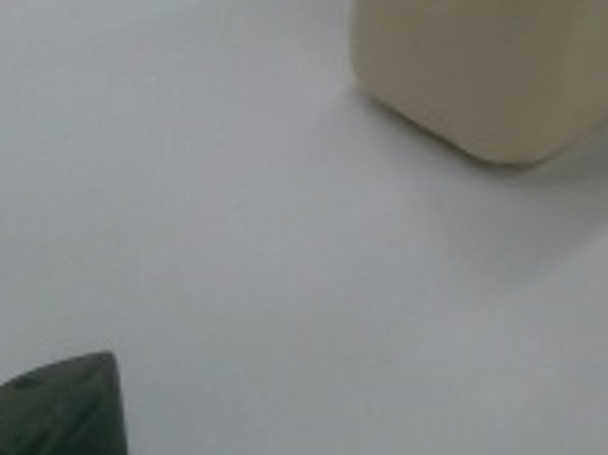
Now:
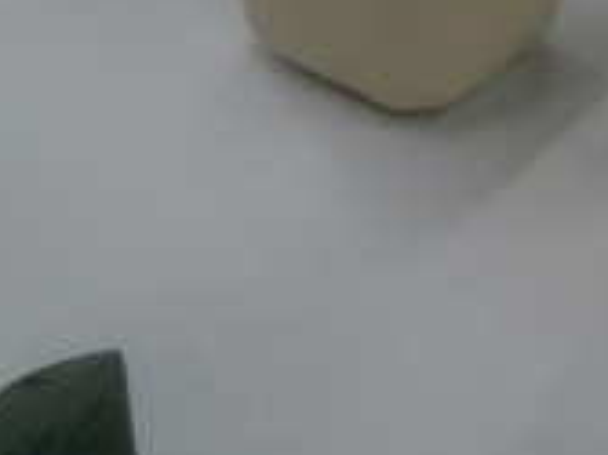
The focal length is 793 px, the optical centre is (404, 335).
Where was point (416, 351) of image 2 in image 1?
[490, 389]
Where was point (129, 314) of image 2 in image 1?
[221, 327]
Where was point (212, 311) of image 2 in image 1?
[300, 332]
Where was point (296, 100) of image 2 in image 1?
[390, 143]
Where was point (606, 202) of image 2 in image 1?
out of view
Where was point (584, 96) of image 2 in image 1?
out of view
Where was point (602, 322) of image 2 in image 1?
out of view
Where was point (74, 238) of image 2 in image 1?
[175, 251]
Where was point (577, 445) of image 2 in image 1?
out of view
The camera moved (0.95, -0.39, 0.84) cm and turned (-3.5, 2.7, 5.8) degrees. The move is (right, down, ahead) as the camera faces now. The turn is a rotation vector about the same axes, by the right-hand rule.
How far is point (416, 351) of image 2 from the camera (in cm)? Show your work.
Same point in image 1: (490, 389)
Lens distortion: small
Without the rotation = (490, 389) rotated by (3.5, -2.7, -5.8) degrees = (455, 333)
Parallax in x = 455 − 416 = 39 px
Pixels from centre = 455 − 404 = 51 px
Depth = (focal length × move right − pixels from centre × move ahead) / parallax = (793 × 0.95 − 51 × 0.84) / 39 = (753.35 − 42.84) / 39 = 710.51 / 39 = 18.2 cm
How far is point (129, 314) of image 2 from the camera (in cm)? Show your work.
Same point in image 1: (221, 327)
Lens distortion: small
Without the rotation = (221, 327) rotated by (3.5, -2.7, -5.8) degrees = (179, 299)
Parallax in x = 179 − 129 = 50 px
Pixels from centre = 179 − 404 = -225 px
Depth = (focal length × move right − pixels from centre × move ahead) / parallax = (793 × 0.95 − (-225) × 0.84) / 50 = (753.35 − (-189)) / 50 = 942.35 / 50 = 18.8 cm
